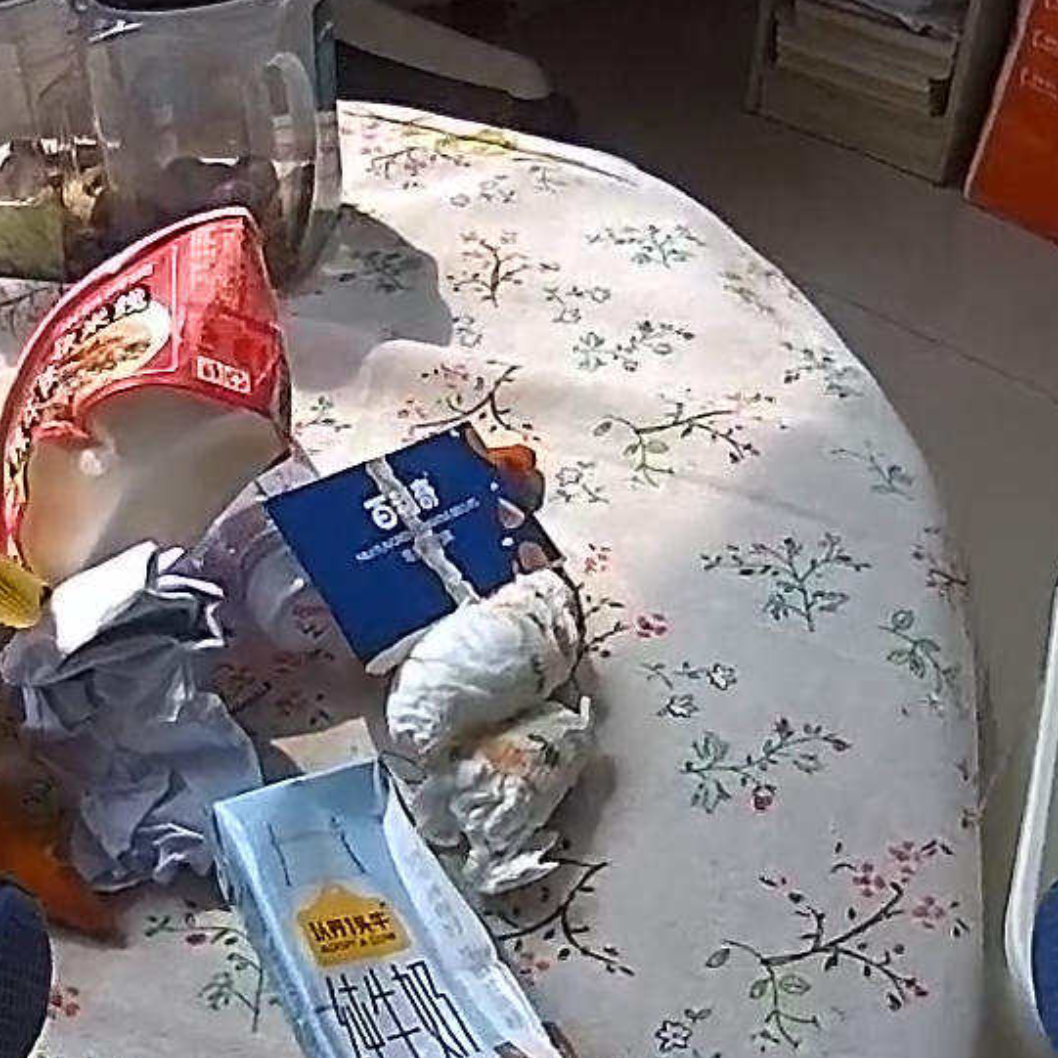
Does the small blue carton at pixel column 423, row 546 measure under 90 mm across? Yes
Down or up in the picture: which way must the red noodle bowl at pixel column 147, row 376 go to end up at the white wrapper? Down
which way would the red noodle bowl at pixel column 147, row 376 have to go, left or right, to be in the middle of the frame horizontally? Right
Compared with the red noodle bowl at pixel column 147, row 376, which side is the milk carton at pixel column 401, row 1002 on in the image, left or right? Right
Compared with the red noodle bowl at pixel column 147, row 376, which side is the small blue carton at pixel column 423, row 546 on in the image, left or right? Right
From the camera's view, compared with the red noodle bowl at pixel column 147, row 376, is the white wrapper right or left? Right
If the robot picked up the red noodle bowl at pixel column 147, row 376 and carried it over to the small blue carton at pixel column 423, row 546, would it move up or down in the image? Down
